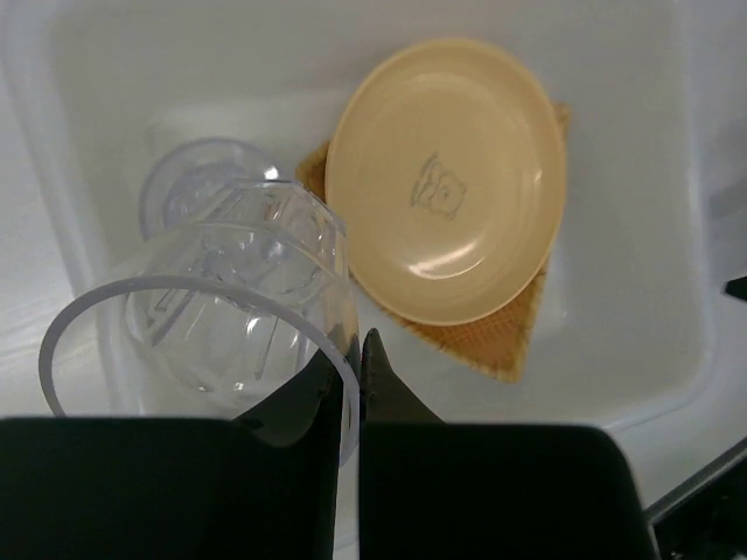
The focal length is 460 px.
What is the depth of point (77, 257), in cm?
30.5
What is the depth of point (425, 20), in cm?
35.8
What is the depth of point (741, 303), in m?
0.538
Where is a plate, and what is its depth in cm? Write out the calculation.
Position in the image: (447, 156)
Endpoints: (404, 50), (493, 311)
Size in pixels = sqrt((493 - 404)**2 + (311 - 50)**2) = 276 px
Real size ~ 19.7 cm
Depth = focal length * real size / size in pixels = 460 * 19.7 / 276 = 32.8 cm
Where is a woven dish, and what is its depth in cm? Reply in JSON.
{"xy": [491, 343], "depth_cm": 35.7}
